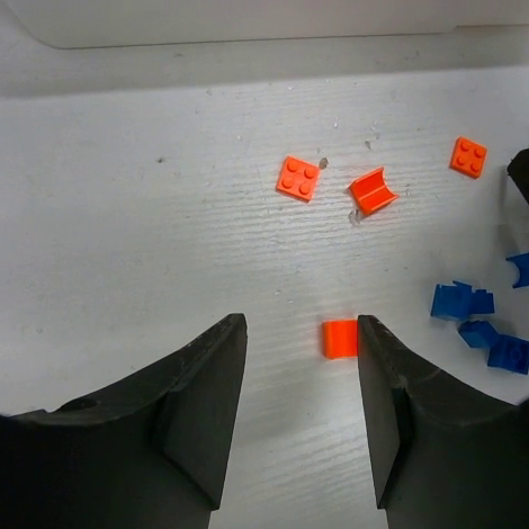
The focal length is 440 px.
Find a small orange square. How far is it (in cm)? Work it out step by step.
Position in the image: (471, 154)
Opposite edges: (454, 152), (484, 162)
Size in the image = sqrt((484 - 454)^2 + (162 - 152)^2) = 32 px
True size ≈ 1.6 cm
Depth = focal length * true size / size in the image = 440 * 1.6 / 32 = 22.0 cm
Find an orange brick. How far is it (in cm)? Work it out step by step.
Position in the image: (340, 332)
Opposite edges: (339, 321), (342, 357)
Size in the image = sqrt((342 - 339)^2 + (357 - 321)^2) = 36 px
True size ≈ 1.5 cm
Depth = focal length * true size / size in the image = 440 * 1.5 / 36 = 18.3 cm
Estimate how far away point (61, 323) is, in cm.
16.7
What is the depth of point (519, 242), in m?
0.222
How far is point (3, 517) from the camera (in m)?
0.041
